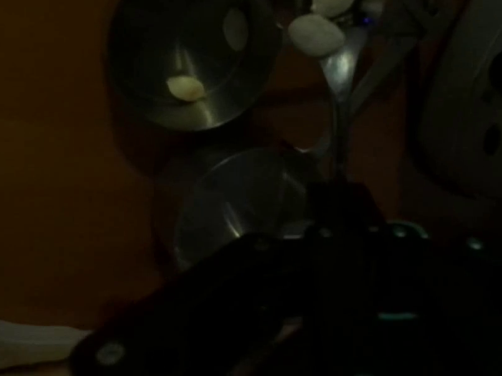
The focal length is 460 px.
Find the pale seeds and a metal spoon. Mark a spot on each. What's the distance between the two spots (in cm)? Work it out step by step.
Pale seeds: at (317, 35), depth ≈ 13.8 cm
Metal spoon: at (340, 70), depth ≈ 14.4 cm
Offset in the image plane ≈ 1.2 cm
Depth offset = 14.4 - 13.8 = 0.6 cm
Straight-line distance = √(offset in the image plane² + depth offset²) = √(1.2² + 0.6²) = 1.3 cm
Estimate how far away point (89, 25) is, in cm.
20.0
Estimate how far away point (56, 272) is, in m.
0.25
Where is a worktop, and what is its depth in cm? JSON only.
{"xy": [10, 114], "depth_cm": 20.5}
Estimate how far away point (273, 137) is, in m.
0.26
